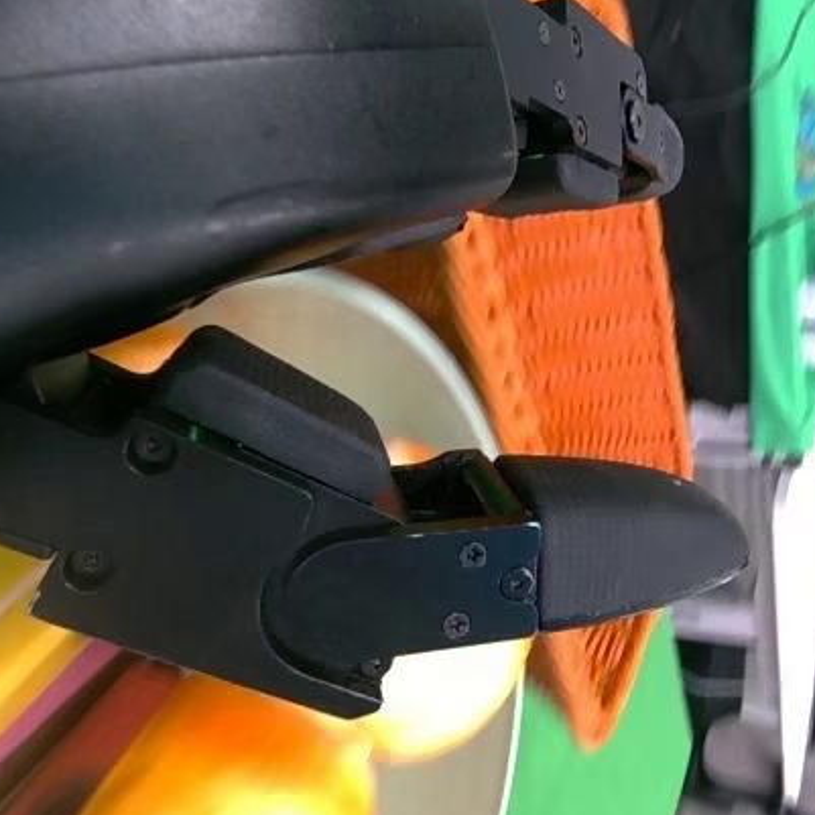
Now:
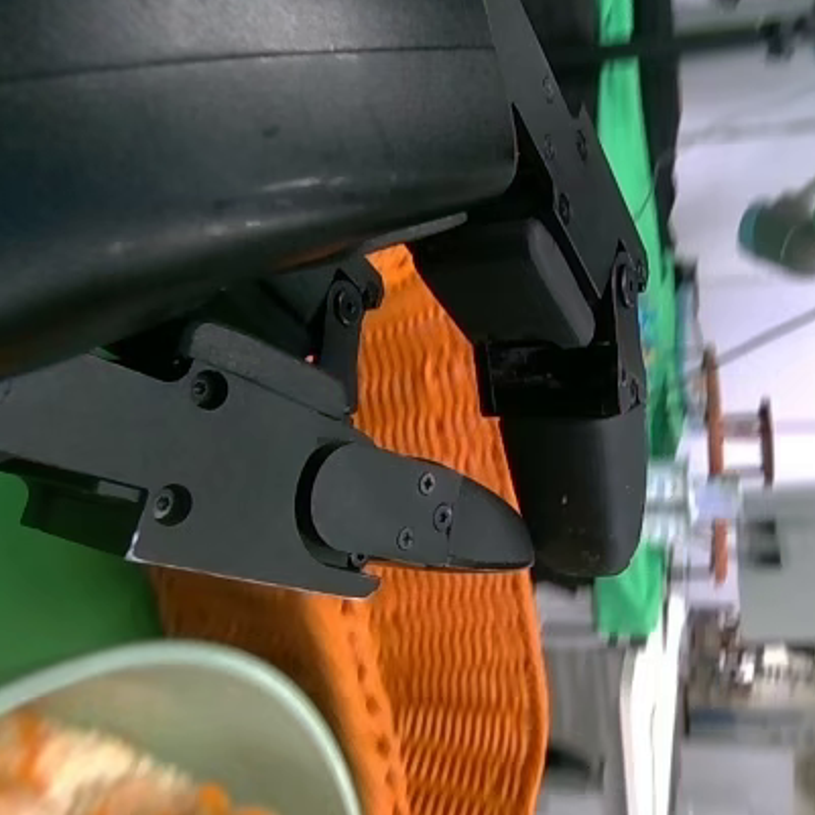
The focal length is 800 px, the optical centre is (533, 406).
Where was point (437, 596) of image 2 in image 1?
[584, 363]
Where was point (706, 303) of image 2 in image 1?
out of view
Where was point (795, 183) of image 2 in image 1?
out of view
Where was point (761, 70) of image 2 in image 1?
out of view
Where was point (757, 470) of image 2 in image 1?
out of view
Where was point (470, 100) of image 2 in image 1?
on the gripper
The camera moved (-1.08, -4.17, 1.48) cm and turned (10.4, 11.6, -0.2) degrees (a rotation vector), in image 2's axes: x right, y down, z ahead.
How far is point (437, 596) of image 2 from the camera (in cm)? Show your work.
Same point in image 1: (584, 363)
Lens distortion: small
Without the rotation = (584, 363) rotated by (-10.4, -11.6, 0.2) degrees = (420, 509)
Parallax in y = 509 - 596 = -87 px
Pixels from centre = 509 - 406 = 103 px
Depth = (focal length * move down - pixels from centre * move ahead) / parallax = (800 * (-4.17) - 103 * 1.48) / (-87) = (-3336 - 152.44) / (-87) = -3488.44 / (-87) = 40.1 cm
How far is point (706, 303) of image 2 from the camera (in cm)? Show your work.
Same point in image 1: out of view, so can't triangulate
Depth by eye ~ 206.9 cm
